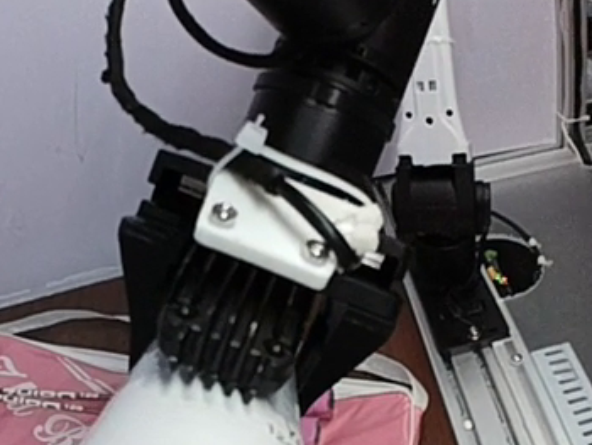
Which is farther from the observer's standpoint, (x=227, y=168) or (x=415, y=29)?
(x=415, y=29)

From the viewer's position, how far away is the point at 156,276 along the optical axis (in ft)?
0.68

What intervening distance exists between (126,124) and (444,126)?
39.9 cm

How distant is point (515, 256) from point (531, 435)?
0.718ft

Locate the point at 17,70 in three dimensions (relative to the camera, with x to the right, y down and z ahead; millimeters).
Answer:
(-334, -193, 623)

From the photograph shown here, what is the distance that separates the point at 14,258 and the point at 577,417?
2.442 feet

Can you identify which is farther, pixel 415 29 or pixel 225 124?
pixel 225 124

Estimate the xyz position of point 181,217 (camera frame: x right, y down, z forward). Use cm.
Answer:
(-4.3, -0.2, 21.2)

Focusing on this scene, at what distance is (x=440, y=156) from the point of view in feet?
1.52

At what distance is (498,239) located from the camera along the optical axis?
0.60m

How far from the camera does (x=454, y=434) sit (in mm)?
431

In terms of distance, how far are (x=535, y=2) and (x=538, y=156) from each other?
203 mm

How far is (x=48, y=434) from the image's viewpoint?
0.51m

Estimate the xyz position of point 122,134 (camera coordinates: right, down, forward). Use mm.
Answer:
(-214, -112, 683)

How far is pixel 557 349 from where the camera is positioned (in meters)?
0.47

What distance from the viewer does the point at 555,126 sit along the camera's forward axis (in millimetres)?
721

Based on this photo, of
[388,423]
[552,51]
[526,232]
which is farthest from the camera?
[552,51]

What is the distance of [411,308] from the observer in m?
0.56

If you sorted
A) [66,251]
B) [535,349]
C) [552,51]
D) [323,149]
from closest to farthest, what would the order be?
[323,149], [535,349], [552,51], [66,251]

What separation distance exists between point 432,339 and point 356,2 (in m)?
0.41

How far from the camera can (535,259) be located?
56.4 centimetres

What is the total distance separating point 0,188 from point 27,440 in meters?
0.36

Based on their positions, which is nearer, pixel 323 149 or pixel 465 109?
pixel 323 149
